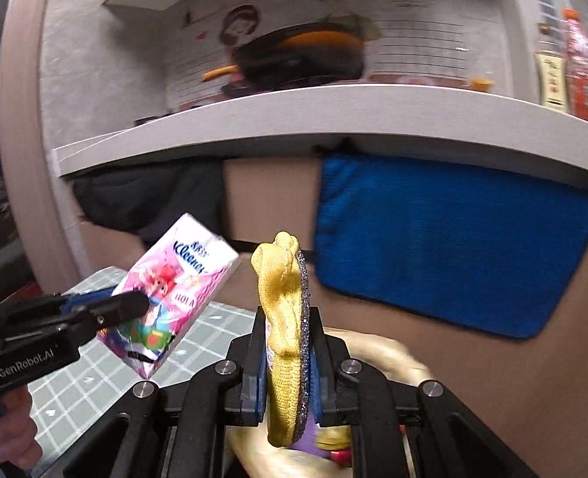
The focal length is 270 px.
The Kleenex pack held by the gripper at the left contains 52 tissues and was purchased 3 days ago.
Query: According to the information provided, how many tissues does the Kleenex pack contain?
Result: 52 tissues
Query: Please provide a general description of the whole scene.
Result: A black gripper holds a soft yellow item with a glittery edge above a pale, rounded container, while a second gripper at the left holds a pink and white Kleenex pack. Behind them, cloths hang beneath a light grey shelf that carries a dark pan and some bottles. A surface with a pale grid pattern lies at the left.
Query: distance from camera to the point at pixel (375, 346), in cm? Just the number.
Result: 34.0
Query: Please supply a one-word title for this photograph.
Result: Grasping
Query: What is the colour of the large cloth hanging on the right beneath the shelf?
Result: Blue
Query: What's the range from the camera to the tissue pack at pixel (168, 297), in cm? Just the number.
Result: 17.3
